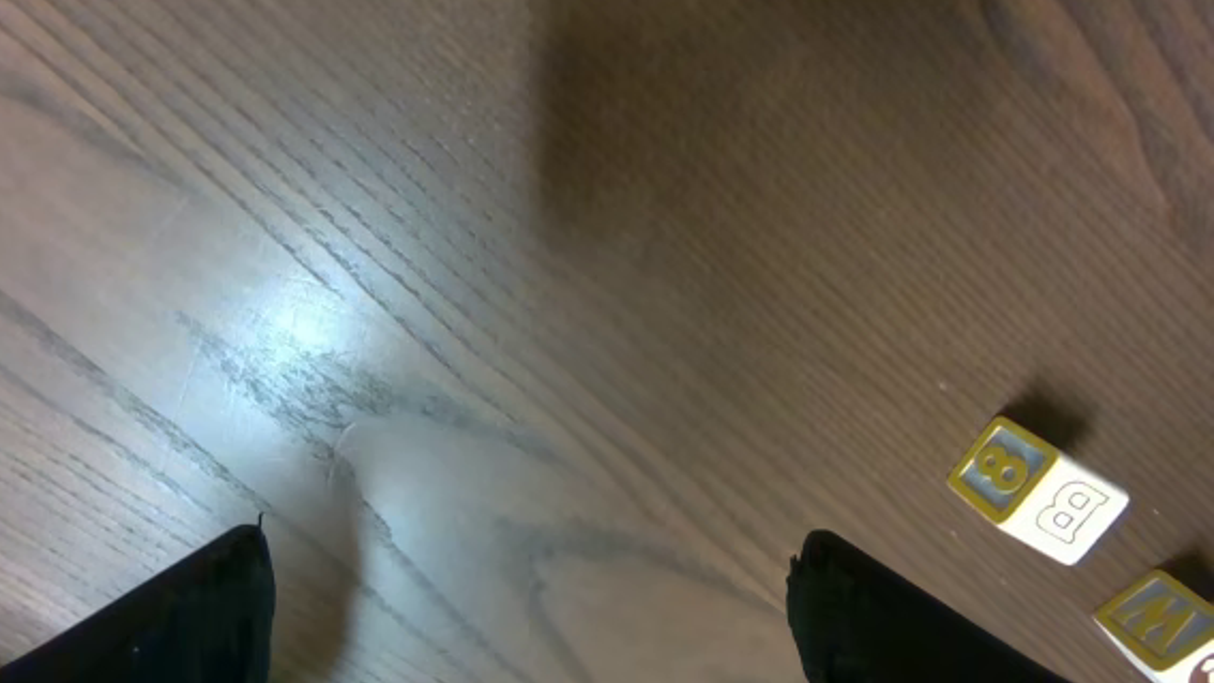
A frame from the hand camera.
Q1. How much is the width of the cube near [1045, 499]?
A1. It measures about 0.028 metres.

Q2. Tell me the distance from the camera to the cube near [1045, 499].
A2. 0.209 metres.

